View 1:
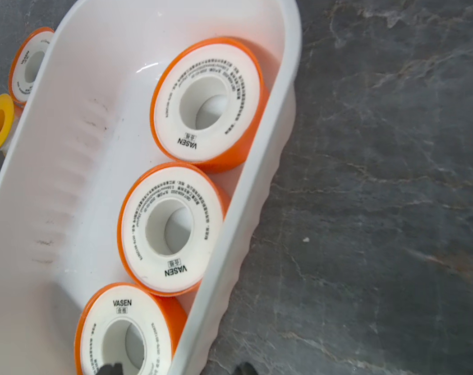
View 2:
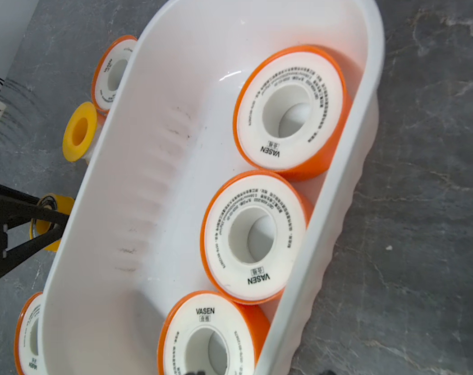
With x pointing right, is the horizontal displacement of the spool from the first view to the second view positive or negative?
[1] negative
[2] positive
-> [2]
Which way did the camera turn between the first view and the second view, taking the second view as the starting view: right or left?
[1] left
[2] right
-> [2]
